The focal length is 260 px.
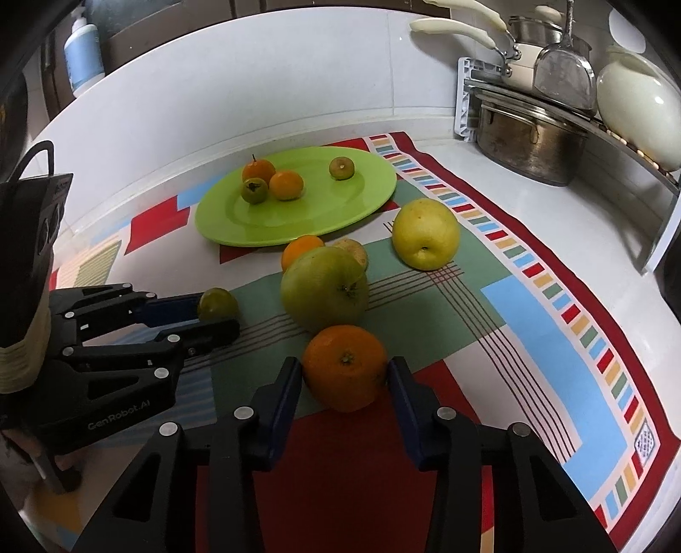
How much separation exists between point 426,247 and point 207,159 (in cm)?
32.9

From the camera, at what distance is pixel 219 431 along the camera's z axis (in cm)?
6.5

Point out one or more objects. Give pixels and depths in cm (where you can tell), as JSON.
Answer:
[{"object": "soap bottle", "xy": [84, 54]}, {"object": "green fruit", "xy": [217, 302], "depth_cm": 15.6}]

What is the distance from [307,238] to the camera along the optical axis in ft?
0.590

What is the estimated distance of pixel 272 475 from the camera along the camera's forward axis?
10.5 cm

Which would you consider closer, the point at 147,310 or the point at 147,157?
the point at 147,310

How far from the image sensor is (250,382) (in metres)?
0.141

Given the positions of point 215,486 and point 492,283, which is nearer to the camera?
point 215,486

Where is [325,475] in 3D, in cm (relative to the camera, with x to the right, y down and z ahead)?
(-0.9, 8.9, 10.5)

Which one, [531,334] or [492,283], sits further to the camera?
[492,283]

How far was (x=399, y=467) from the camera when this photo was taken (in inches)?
4.11

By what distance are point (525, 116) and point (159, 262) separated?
1.618 feet

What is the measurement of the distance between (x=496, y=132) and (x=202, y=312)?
0.434 m

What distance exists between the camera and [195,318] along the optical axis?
16.5cm

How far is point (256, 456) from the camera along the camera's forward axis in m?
0.063

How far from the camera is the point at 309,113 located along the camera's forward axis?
32.0cm

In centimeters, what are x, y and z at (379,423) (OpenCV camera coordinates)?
(1.8, 6.7, 12.1)

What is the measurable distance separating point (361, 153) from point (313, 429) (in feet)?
1.009
